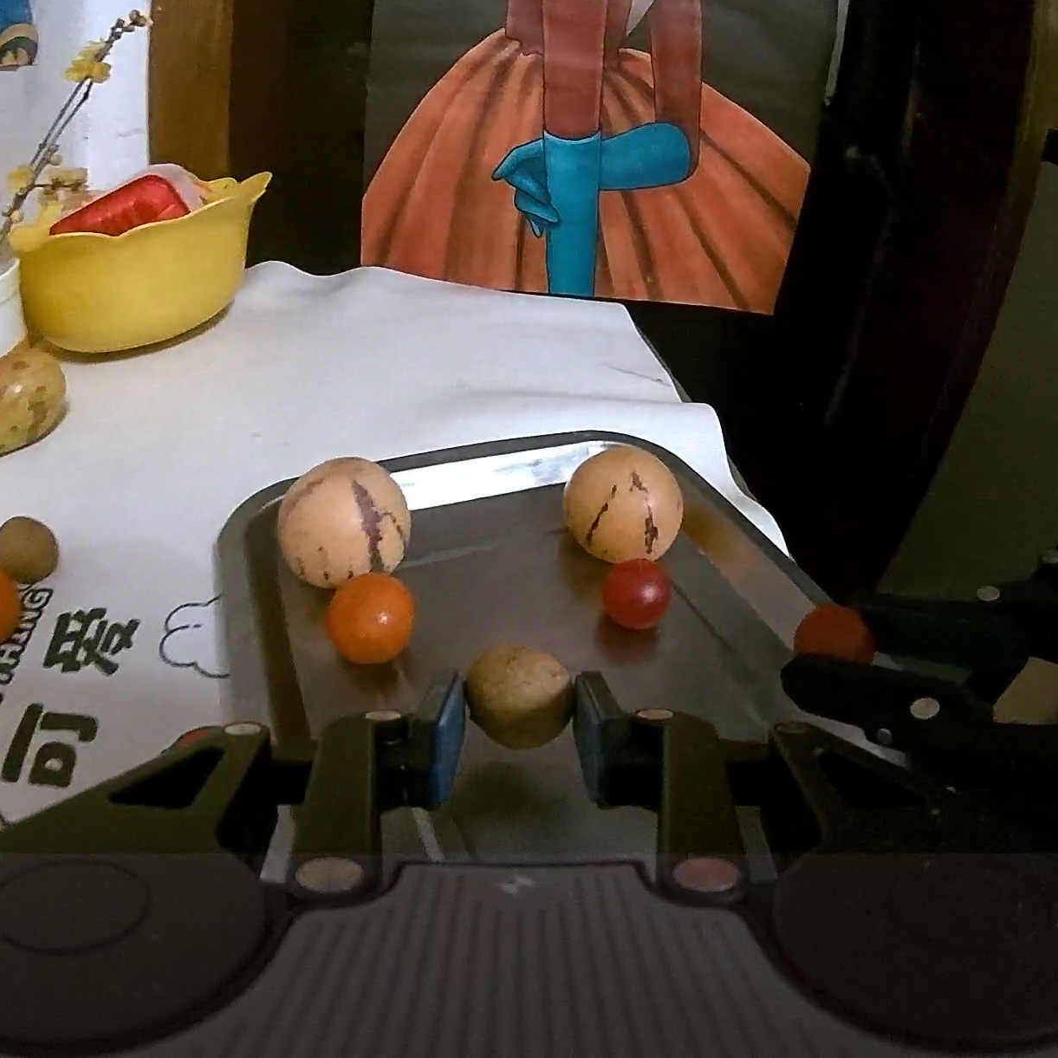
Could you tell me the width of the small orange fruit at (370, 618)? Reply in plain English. Maybe 0.028 m.
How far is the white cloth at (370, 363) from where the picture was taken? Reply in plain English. Maybe 0.388 m.
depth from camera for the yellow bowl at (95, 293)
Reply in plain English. Roughly 0.316 m.
